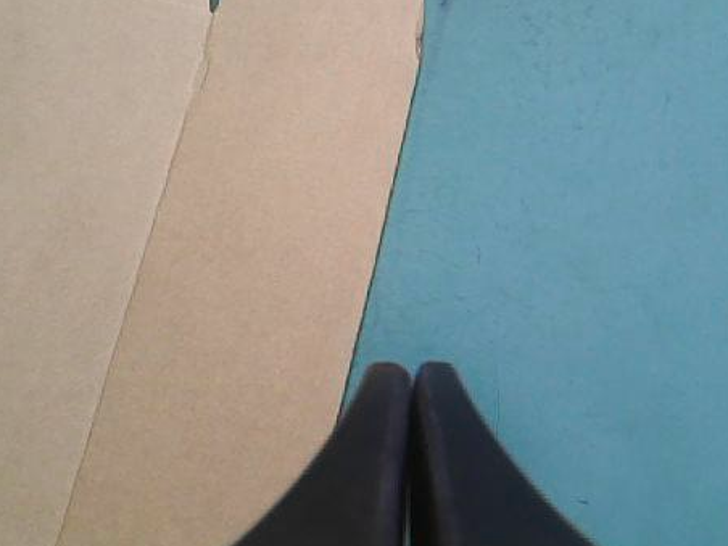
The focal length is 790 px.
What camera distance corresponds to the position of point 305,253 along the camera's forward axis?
13.73 inches

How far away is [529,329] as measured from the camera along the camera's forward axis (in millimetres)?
339

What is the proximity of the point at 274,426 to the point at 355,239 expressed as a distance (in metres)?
0.09

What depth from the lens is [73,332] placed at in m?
0.35

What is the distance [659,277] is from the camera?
339 mm

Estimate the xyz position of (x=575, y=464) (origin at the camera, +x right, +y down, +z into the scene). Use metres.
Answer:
(0.086, 0.078, 0.329)

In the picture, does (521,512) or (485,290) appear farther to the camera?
(485,290)

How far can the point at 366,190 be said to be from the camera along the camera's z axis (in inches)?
13.84

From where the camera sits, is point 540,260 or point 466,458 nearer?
point 466,458

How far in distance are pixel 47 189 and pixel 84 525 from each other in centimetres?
14.2

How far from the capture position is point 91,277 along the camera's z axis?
13.80 inches

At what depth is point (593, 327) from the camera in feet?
1.11

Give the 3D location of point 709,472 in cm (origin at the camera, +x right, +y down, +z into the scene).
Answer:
(14.0, 8.0, 32.5)

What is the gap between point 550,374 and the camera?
33.5 centimetres

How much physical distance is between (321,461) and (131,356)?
0.887 ft

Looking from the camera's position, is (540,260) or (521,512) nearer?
(521,512)

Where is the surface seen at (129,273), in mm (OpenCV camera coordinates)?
(-101, 0, 350)

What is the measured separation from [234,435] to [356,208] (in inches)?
4.25

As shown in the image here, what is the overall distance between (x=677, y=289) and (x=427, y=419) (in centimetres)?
26.9

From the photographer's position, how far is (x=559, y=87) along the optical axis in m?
0.35

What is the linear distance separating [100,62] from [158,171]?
0.06 m
